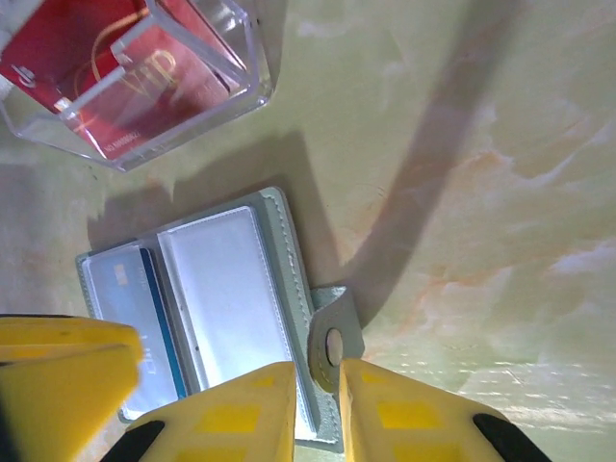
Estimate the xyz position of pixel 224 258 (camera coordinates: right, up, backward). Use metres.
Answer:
(-0.035, -0.011, -0.154)

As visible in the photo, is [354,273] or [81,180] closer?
[354,273]

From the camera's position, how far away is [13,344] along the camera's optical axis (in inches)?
5.36

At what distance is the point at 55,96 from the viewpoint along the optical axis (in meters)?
0.151

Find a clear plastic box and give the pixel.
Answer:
[245,67]

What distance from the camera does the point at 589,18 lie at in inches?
3.50

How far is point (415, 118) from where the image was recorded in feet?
0.373

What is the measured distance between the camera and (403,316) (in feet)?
0.412

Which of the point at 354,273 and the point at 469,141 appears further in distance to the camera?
the point at 354,273

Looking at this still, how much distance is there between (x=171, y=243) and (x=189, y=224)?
0.65 inches

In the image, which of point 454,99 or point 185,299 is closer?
point 454,99

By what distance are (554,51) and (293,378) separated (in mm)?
102

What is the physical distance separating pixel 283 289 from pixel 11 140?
0.812 ft

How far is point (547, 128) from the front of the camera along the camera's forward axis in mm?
97

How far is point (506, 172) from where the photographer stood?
0.338ft

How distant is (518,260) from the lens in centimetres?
10.5

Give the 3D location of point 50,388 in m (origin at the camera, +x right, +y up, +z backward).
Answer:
(-0.070, -0.042, -0.099)

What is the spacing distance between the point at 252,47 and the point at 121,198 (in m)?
0.114

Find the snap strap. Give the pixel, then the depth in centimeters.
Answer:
(330, 342), 10.8 centimeters
